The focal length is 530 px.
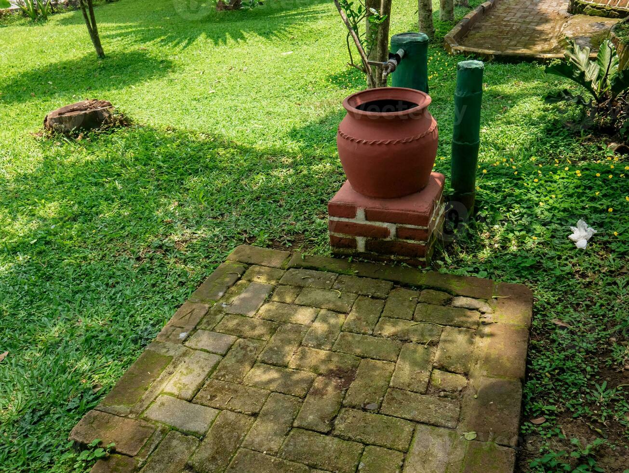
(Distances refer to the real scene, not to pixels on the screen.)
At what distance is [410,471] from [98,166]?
457 cm

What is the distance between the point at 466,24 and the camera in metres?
9.33

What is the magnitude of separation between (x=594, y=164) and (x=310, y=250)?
8.02ft

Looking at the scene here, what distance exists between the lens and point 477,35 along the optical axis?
9.28 metres

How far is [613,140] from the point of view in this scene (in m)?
4.75

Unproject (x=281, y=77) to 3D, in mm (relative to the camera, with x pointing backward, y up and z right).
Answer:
(-7938, 2357, -486)

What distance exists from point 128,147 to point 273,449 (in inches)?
174

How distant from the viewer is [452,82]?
700 centimetres

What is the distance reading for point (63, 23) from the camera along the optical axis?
13344 millimetres

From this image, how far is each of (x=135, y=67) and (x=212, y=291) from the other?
6799 mm

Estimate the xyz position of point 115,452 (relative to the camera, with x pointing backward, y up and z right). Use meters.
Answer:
(-2.47, -0.99, -0.92)

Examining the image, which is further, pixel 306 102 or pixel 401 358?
pixel 306 102

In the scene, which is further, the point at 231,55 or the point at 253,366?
the point at 231,55

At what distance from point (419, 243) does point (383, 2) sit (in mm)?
2302

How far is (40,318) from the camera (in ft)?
11.5

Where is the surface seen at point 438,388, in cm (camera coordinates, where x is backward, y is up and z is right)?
(-263, -75, 61)

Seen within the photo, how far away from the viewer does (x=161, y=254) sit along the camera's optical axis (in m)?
4.11

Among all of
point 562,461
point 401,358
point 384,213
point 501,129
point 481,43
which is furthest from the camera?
point 481,43

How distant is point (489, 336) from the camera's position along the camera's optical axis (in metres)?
2.91

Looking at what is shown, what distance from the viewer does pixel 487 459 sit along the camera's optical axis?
2.26m

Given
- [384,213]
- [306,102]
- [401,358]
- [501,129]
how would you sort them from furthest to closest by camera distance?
[306,102] → [501,129] → [384,213] → [401,358]

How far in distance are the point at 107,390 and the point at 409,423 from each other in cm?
162

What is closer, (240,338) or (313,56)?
(240,338)
